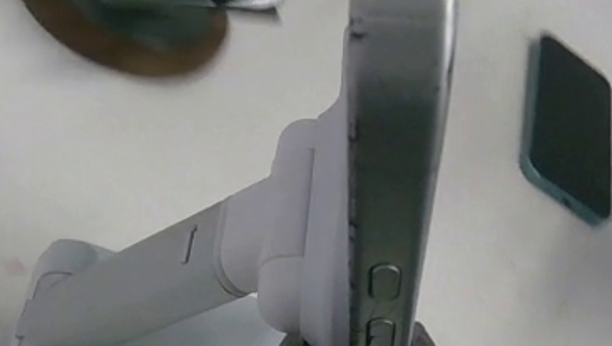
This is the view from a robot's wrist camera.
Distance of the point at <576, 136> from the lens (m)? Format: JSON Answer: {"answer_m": 0.457}
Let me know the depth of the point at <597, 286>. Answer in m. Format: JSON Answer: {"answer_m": 0.398}
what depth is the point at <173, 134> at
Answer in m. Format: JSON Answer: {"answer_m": 0.306}
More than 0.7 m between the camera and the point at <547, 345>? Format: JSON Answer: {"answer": false}
